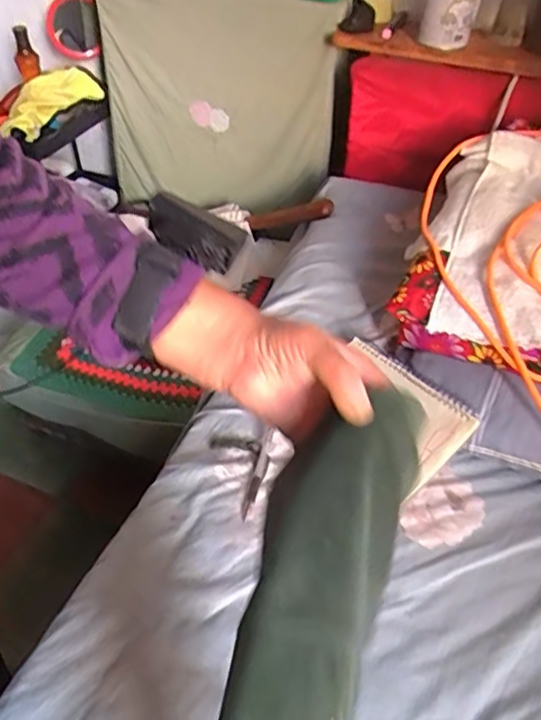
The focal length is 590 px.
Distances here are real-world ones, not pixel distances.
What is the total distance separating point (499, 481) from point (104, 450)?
873 mm

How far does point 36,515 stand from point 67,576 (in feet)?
0.508

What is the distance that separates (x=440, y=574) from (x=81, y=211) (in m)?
0.478

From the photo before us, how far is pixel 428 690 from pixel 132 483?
0.822 meters

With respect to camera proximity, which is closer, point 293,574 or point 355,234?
point 293,574

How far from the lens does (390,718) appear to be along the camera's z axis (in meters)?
0.507

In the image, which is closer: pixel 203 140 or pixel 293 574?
pixel 293 574

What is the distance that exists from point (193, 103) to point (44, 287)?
990 mm

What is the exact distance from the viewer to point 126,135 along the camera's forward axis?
132.5 centimetres

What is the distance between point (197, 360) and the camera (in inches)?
15.38

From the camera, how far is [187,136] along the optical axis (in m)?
1.271

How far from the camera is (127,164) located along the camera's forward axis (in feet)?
4.451

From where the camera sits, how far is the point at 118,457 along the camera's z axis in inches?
49.97

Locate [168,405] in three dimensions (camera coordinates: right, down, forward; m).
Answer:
(-0.169, 0.076, 0.981)

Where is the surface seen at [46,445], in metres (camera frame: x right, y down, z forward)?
(-0.504, 0.193, 1.333)

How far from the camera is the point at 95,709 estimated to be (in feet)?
1.697

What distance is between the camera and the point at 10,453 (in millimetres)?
1320

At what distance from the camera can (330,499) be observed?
31.5cm

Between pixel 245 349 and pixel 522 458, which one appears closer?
pixel 245 349

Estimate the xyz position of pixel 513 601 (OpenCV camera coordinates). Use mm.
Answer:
(237, 236, 581)

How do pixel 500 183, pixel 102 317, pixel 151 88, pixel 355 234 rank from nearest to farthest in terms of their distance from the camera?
pixel 102 317 < pixel 500 183 < pixel 355 234 < pixel 151 88

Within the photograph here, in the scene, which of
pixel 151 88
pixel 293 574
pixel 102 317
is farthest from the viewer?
pixel 151 88

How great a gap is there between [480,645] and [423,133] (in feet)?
2.523
